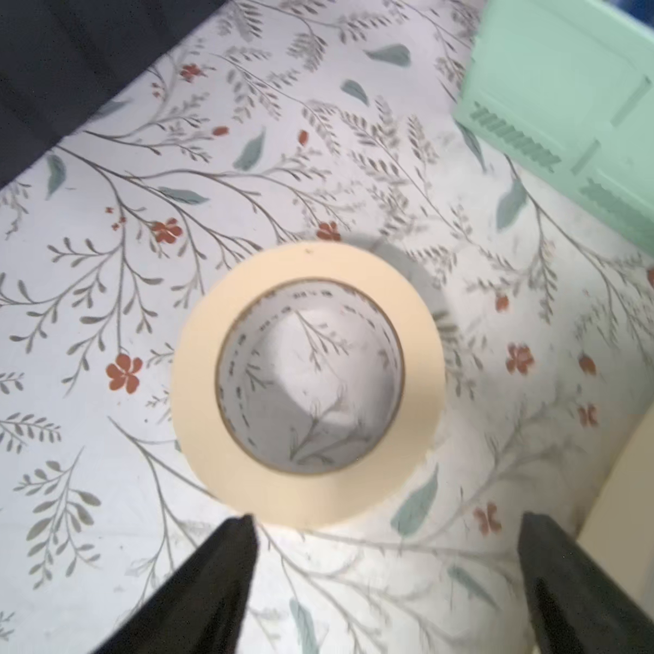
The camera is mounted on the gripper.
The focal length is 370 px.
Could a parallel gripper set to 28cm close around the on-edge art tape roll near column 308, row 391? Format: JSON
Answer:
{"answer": true}
